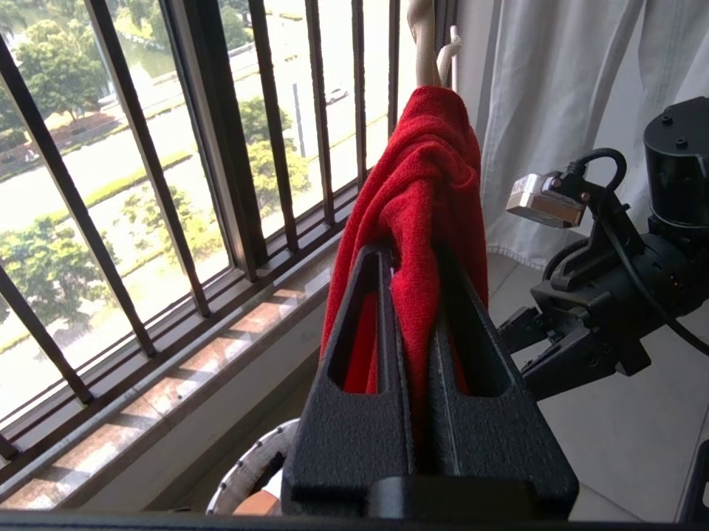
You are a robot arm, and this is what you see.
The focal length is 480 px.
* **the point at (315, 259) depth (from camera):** 122.7 cm
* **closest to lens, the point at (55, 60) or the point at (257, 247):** the point at (55, 60)
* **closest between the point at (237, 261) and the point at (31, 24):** the point at (31, 24)
